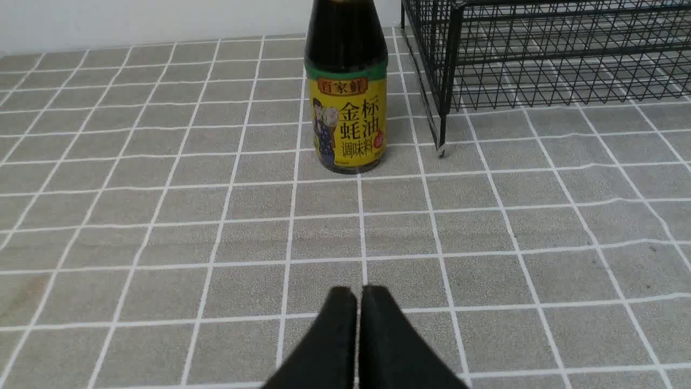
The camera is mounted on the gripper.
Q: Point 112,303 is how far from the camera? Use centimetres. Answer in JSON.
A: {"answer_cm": 29.1}
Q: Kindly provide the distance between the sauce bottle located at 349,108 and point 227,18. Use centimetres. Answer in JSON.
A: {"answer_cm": 28.3}
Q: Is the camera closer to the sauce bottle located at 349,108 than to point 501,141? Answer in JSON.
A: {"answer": true}
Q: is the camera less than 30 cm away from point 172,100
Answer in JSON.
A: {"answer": false}
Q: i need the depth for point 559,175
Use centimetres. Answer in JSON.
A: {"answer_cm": 36.4}
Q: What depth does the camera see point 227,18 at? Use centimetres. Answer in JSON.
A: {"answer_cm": 54.1}
